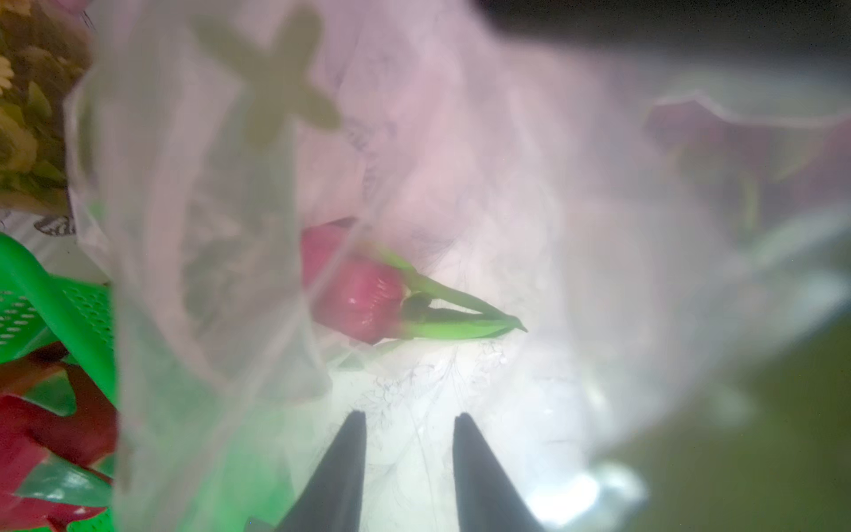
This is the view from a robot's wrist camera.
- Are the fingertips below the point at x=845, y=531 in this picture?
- No.
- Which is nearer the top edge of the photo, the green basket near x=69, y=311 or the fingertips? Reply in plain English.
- The green basket near x=69, y=311 is nearer the top of the photo than the fingertips.
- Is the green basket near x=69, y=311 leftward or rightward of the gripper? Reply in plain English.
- Pretty sure it's left.
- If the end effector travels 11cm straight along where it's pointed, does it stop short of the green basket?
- no
